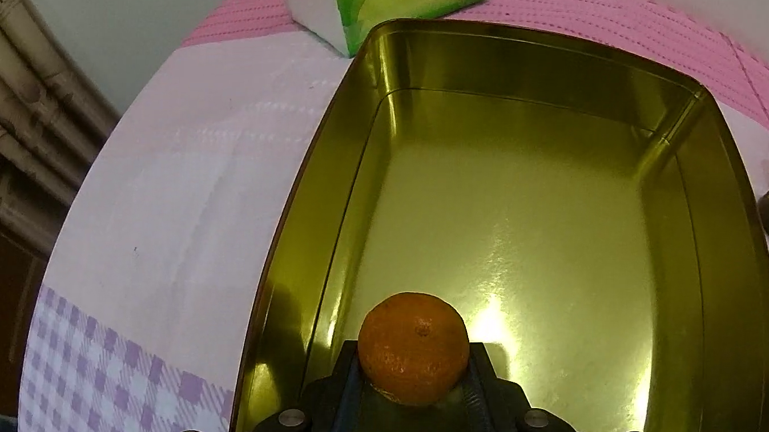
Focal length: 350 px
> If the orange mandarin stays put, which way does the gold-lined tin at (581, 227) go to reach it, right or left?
left
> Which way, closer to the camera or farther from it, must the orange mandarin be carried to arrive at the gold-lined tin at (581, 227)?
farther
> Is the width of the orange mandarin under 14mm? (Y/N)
N
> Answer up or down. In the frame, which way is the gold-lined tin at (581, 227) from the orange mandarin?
up
